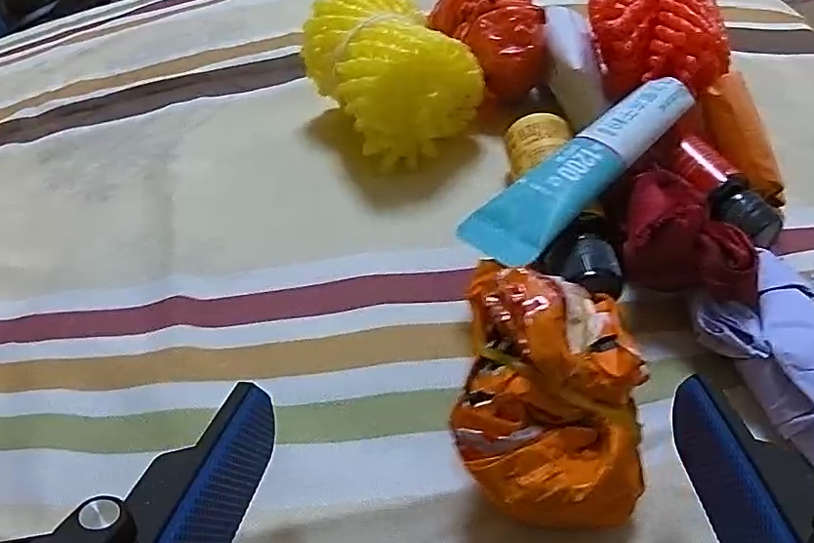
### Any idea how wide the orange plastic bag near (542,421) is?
The width across the orange plastic bag near (542,421) works out to 3.5 centimeters.

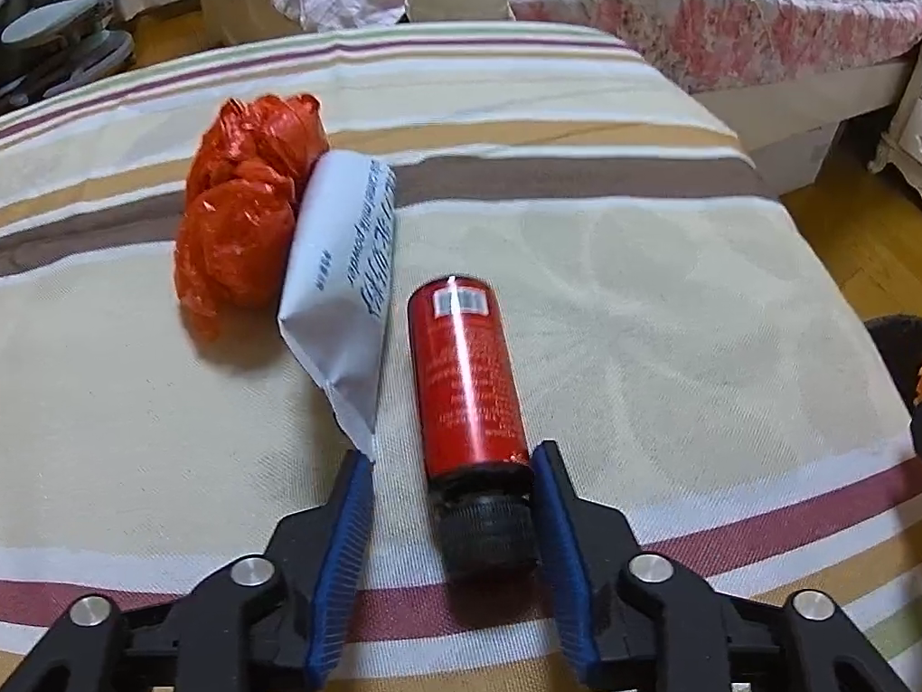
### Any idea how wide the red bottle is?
The width across the red bottle works out to 2.1 centimeters.

